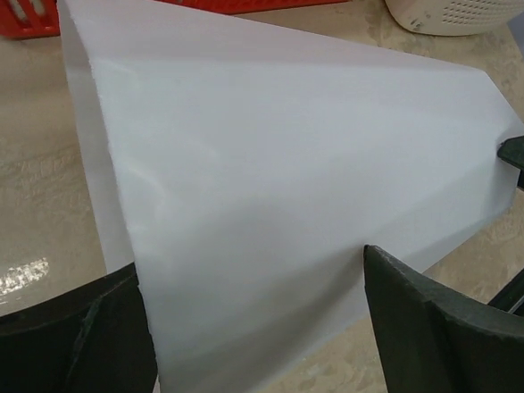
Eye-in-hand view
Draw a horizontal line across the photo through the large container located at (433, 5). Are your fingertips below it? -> yes
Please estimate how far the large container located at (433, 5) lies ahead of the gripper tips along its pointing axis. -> roughly 36.8 cm
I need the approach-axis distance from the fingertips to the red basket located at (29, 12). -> roughly 18.4 cm
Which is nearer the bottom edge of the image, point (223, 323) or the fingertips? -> point (223, 323)
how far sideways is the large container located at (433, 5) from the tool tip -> right: 18.4 cm
